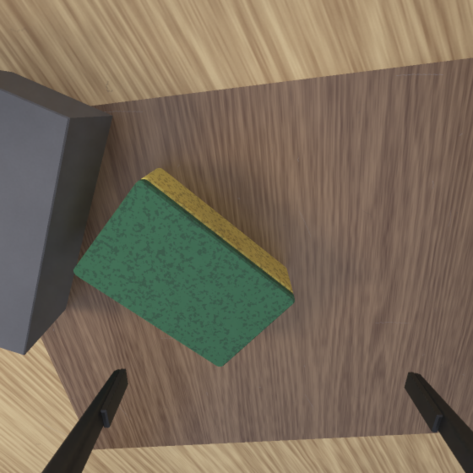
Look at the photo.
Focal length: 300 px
Which direction and how far sideways to align the fingertips with the sponge @ (186, 269) in inches? Answer in JSON. Count right as positive.
Answer: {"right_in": -1.5}
Tell me the sideways offset of the block @ (42, 202) relative to the end effector. In inches, please. Answer in JSON. Use signs: + is right.
Answer: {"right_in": -3.9}
Gripper needs to face the spot at (396, 403). What's the shift across and up/down in inches? Answer in JSON. Count right and up as positive.
Answer: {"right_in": 4.7, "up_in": -5.0}
Break down the path from the hand to the spot at (259, 46) into its three gripper-frame parts. In inches, please. Answer in JSON. Positive means right and up and forward.
Answer: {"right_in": 0.0, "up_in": 4.8, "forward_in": 3.6}
Give me the side offset to the spot at (336, 361), measured from the fingertips. In inches, please. Answer in JSON. Count right as positive.
Answer: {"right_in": 2.5}
Advance the TCP 1 inch along its approach direction: would it remain short of the sponge @ (186, 269)? Answer in JSON.
Answer: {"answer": true}
From the hand camera, give the sponge @ (186, 269)'s vertical offset from the gripper centerline. In inches, please. Answer in JSON. Use signs: + is up.
Answer: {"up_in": 0.6}
